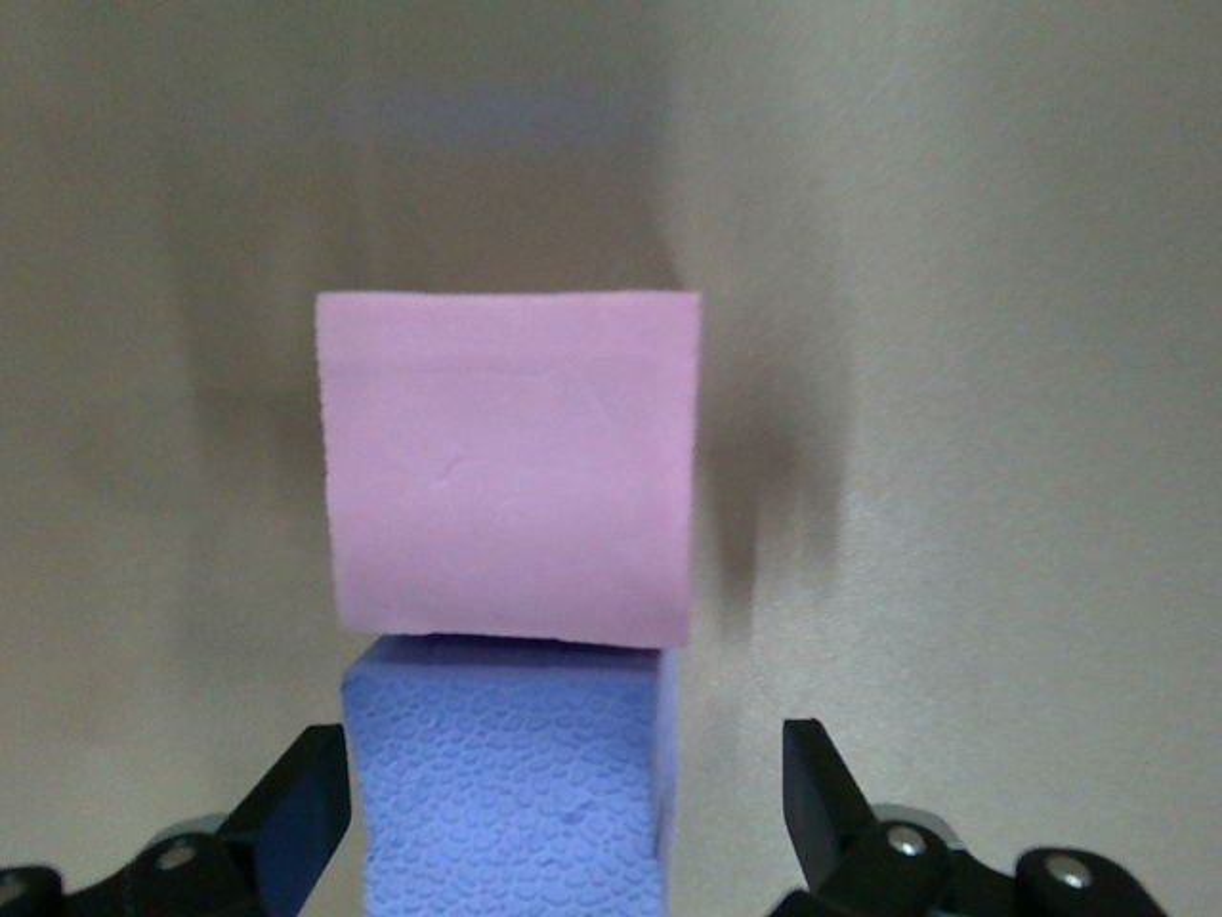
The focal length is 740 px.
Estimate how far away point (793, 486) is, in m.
0.178
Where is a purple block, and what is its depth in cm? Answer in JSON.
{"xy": [516, 759], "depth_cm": 12.6}
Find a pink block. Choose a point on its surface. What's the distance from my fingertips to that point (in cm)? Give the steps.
Where the fingertips would meet: pixel (566, 730), depth ≈ 16.4 cm
Pink block: pixel (510, 434), depth ≈ 11.9 cm
Forward = object depth - fingertip depth = 11.9 - 16.4 = -4.5 cm
Right of the fingertips ≈ -0.6 cm
Down from the fingertips ≈ -6.4 cm
Distance = sqrt(forward^2 + right^2 + down^2) = sqrt((-4.5)^2 + (-0.6)^2 + (-6.4)^2) = 7.8 cm
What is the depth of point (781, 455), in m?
0.177
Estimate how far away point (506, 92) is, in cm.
16.7
